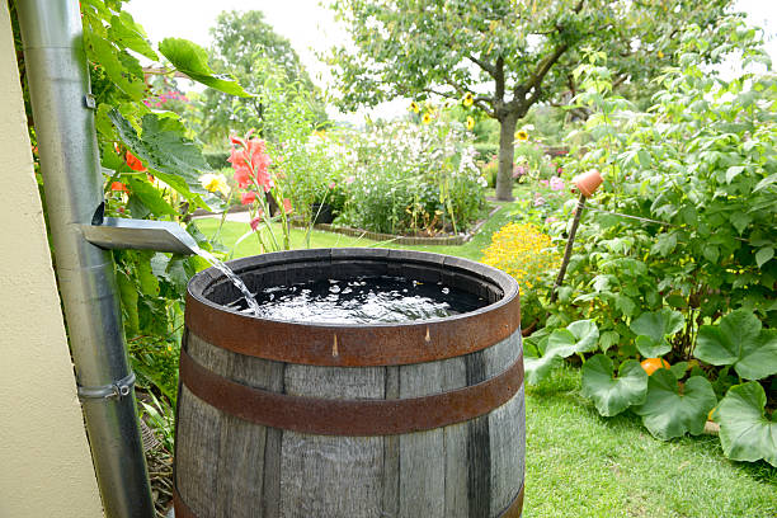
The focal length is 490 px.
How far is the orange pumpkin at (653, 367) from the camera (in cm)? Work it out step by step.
Edge pixels: (642, 369), (665, 360)
Real span ~ 12.2 cm
Span in the image = sqrt((665 - 642)**2 + (369 - 360)**2) = 25 px
Depth = focal length * real span / span in the image = 490 * 12.2 / 25 = 239.1 cm
